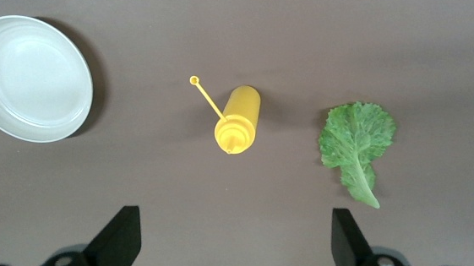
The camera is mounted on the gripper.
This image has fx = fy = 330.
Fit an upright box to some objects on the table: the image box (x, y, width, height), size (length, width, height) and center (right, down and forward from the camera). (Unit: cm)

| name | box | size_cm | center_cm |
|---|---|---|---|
| yellow squeeze bottle | [190, 76, 70, 78] | [9.8, 4.4, 15.6] | [-1.9, -3.7, 43.1] |
| green lettuce leaf | [319, 102, 76, 106] | [14.9, 10.6, 3.4] | [18.0, 2.8, 49.9] |

